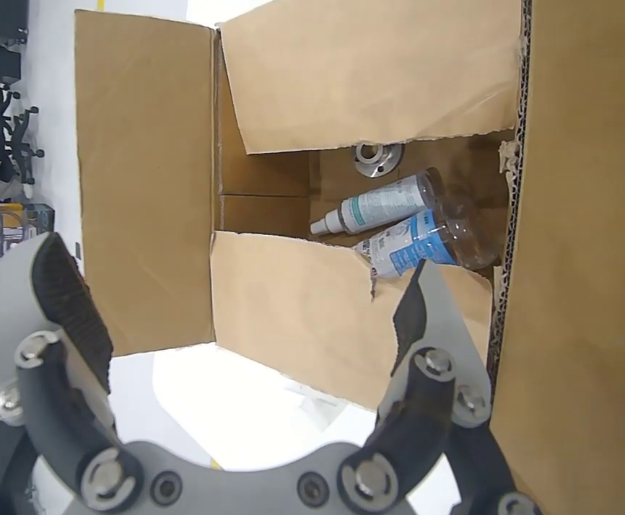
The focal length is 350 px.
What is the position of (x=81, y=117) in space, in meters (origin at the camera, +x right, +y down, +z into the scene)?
(-0.188, -0.116, 0.248)

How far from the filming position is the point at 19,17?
7.666 feet

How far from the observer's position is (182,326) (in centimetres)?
32.2

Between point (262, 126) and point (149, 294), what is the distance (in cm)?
18.1

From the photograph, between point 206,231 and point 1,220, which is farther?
point 1,220

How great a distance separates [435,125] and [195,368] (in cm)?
57.1

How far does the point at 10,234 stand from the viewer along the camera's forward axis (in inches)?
85.83

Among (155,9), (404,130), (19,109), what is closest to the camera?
(404,130)

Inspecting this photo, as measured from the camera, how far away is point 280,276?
0.940 feet

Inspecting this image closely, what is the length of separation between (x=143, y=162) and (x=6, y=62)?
373.4 centimetres

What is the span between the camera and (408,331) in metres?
0.108

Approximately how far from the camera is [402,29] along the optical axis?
8.38 inches

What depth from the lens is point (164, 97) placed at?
281 mm

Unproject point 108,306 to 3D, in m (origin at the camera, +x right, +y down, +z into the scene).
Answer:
(-0.179, 0.045, 0.280)

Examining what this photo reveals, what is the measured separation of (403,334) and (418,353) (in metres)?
0.021

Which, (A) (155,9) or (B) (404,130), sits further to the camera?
(A) (155,9)

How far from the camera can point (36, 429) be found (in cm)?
5.9
